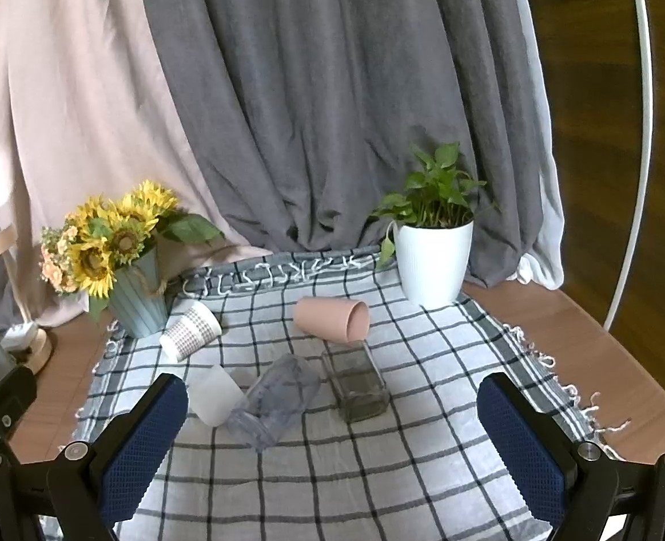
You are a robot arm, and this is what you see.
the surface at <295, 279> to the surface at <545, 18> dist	28.7 inches
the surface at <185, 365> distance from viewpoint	20.7 inches
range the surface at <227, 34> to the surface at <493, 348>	26.7 inches
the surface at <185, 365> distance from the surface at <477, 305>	19.8 inches
